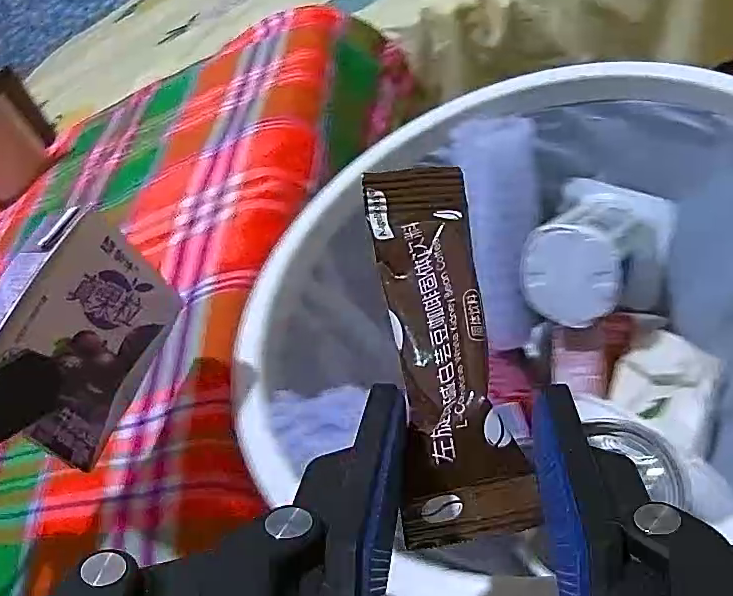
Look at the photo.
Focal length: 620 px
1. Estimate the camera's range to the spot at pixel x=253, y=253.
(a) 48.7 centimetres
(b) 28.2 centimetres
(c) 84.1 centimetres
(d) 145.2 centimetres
b
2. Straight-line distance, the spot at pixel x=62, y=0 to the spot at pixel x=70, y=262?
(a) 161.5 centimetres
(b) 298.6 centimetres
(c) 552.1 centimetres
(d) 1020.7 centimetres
a
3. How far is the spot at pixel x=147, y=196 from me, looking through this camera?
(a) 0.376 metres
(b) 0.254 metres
a
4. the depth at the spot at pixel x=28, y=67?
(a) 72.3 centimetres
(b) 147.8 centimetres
b
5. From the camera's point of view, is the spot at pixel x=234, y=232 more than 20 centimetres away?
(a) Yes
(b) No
a
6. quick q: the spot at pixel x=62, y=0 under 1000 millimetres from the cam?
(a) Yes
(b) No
b
